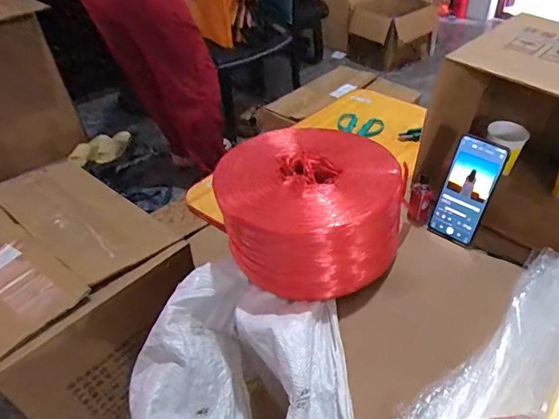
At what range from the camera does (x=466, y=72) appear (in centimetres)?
64.9

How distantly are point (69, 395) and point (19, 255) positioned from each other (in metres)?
0.277

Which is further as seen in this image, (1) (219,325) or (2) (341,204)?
(1) (219,325)

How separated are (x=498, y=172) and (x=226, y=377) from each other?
0.494 metres

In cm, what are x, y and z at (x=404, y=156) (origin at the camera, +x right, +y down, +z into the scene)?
(26.4, -11.1, 89.7)

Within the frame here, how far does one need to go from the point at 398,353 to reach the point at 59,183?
0.829m

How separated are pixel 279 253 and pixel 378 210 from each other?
0.143 m

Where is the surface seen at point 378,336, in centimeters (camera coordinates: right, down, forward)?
(12.4, 15.9, 52.7)

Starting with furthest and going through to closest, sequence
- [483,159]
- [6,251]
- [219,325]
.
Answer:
[6,251], [219,325], [483,159]

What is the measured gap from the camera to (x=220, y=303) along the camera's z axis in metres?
0.664

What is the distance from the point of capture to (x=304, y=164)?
626 millimetres

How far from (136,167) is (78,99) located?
1.288ft

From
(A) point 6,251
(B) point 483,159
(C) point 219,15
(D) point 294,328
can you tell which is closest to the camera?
(D) point 294,328

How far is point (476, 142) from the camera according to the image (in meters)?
0.614

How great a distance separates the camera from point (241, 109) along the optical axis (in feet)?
6.886

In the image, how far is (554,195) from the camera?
28.00 inches

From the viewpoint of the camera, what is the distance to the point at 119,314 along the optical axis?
85.1 centimetres

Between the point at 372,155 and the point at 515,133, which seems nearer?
the point at 372,155

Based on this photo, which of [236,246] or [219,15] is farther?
[219,15]

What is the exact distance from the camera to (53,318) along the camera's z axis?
2.505 ft

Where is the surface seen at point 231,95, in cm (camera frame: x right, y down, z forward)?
(-20.3, -50.6, 203.3)

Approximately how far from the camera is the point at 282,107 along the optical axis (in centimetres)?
152.7

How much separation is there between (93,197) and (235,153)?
49.6 cm
